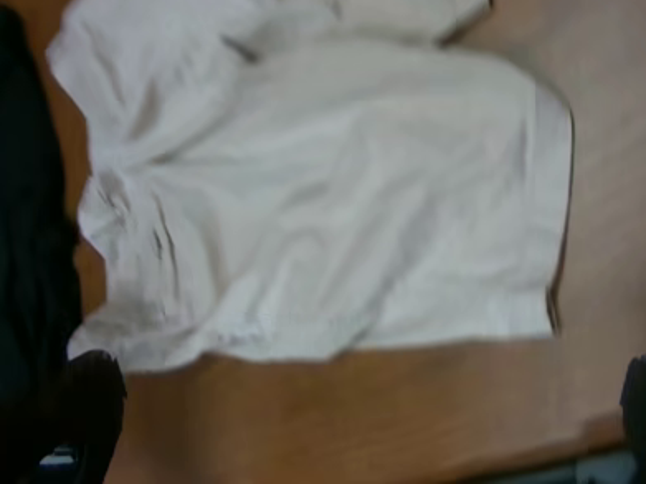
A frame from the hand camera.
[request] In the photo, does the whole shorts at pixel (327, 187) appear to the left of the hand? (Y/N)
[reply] Y
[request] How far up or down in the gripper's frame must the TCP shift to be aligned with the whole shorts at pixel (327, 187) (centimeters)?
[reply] 13.2 down
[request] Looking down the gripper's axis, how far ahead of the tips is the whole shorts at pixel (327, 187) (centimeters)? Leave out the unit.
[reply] 36.8
